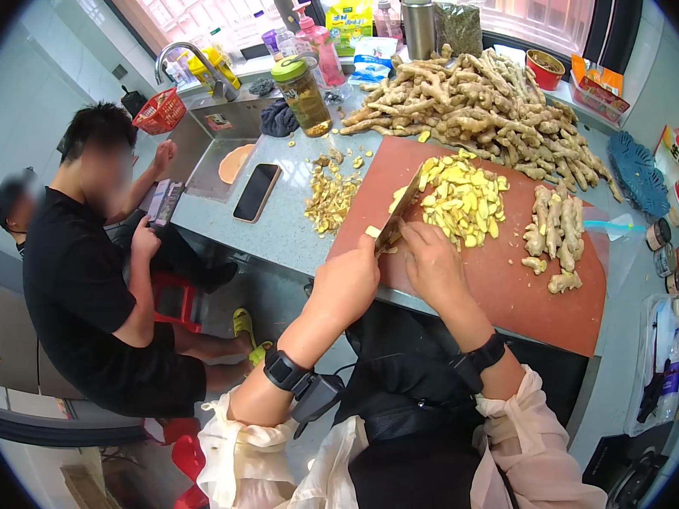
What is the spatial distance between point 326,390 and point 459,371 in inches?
6.97

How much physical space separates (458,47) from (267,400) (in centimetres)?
84.8

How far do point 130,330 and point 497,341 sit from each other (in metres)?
0.710

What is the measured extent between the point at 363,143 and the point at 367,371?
20.14 inches

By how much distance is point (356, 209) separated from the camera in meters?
0.474

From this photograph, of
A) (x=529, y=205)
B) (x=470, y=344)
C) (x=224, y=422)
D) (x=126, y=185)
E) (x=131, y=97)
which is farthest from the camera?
(x=131, y=97)

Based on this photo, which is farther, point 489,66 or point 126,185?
point 126,185

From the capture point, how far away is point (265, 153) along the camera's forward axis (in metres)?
0.602

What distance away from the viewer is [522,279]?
350 mm

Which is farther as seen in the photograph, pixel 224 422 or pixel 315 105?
pixel 315 105

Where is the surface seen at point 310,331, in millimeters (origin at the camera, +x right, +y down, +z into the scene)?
(-32, 84, 276)

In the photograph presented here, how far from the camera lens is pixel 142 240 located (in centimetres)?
56.0

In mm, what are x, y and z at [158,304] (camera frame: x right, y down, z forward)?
(-1247, 352, 1451)

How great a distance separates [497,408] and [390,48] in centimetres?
83.6

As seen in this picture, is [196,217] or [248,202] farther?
[196,217]

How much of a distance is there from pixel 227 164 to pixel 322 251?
0.646 meters

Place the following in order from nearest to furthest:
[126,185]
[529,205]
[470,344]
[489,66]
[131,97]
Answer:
[470,344]
[529,205]
[489,66]
[126,185]
[131,97]

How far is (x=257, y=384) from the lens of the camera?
10.30 inches

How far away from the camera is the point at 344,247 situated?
17.69 inches

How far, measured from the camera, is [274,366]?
26.3 centimetres

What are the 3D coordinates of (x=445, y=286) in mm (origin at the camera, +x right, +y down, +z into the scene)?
(145, 45, 333)

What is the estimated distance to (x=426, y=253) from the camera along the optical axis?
343mm

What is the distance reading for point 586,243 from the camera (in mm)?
316
